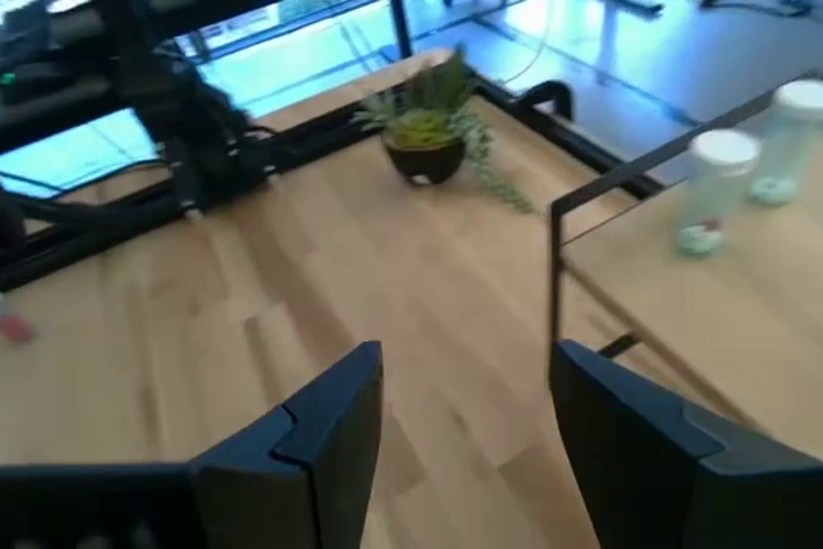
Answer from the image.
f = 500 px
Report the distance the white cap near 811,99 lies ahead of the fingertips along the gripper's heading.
0.151 metres

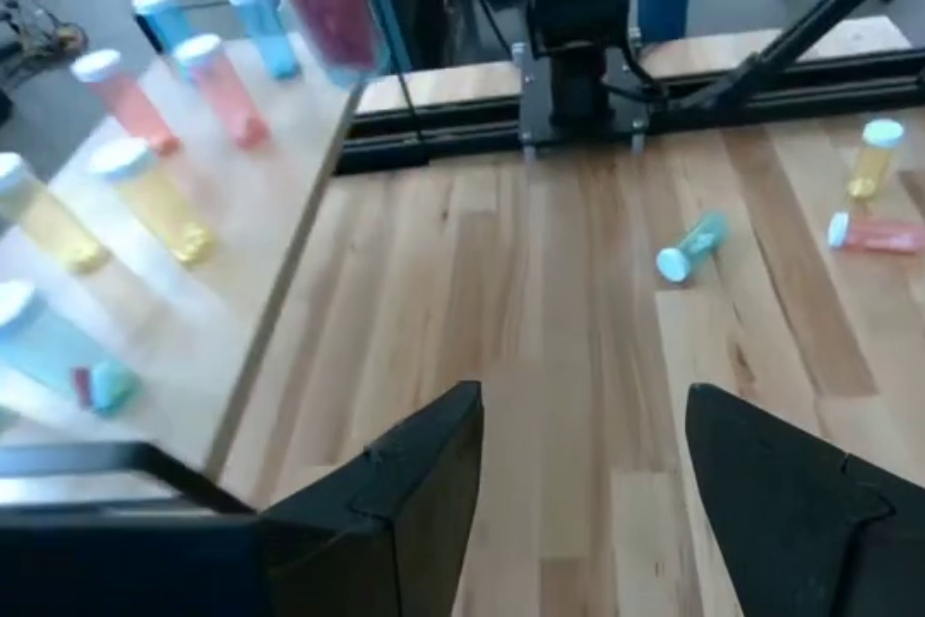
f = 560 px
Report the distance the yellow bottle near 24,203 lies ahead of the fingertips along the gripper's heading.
0.170 metres

